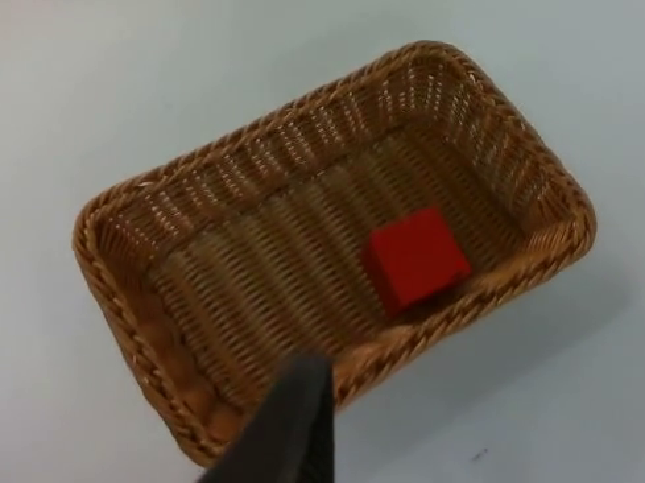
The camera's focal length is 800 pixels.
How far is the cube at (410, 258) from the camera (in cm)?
52.1
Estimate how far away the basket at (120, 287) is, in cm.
50.9
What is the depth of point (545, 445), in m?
0.514
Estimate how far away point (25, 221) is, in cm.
56.7
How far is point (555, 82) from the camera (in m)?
0.654
